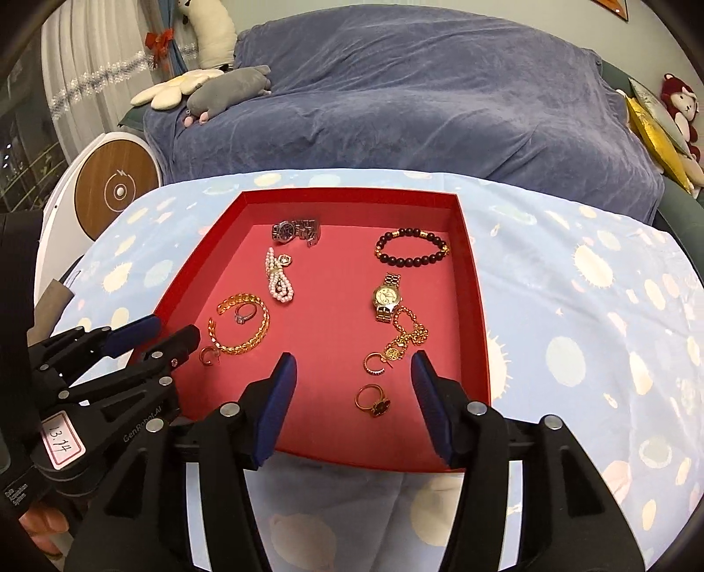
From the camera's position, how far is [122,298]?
0.259 m

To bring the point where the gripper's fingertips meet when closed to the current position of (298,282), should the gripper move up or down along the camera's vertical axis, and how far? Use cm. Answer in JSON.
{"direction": "up", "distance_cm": 4.0}

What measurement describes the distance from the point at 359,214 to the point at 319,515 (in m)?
0.276

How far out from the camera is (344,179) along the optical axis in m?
0.378

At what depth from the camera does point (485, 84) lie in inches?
30.90

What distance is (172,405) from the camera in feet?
0.306

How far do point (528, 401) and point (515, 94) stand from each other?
1.186m

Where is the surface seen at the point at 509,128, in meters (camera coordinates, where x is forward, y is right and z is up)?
(0.625, 0.483, 0.484)

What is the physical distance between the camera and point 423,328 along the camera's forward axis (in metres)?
0.206

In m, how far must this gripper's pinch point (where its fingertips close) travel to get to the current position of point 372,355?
0.068

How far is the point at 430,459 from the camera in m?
0.143

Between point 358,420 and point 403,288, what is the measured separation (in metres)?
0.120

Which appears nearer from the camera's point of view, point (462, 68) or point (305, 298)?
point (305, 298)

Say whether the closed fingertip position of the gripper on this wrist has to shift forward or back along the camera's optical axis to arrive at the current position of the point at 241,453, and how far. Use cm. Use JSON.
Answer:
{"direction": "back", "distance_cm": 6.8}

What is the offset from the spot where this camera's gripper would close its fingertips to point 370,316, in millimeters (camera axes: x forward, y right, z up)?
(91, 14, 11)

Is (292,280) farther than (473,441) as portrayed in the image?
Yes

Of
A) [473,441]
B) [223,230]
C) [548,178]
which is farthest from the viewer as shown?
[548,178]

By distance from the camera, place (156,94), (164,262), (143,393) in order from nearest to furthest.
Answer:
(143,393)
(164,262)
(156,94)

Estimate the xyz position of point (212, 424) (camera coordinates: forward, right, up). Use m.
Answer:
(0.066, -0.042, -0.042)

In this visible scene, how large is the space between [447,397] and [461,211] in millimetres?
190

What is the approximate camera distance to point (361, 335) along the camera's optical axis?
0.209 metres

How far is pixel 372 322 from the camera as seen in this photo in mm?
216

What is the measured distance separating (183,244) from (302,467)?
12.30 inches

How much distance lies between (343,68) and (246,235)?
109.5 centimetres

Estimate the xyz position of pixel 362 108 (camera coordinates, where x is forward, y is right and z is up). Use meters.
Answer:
(0.722, 0.031, 0.561)

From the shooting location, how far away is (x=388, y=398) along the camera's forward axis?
0.565 ft

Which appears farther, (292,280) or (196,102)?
(196,102)
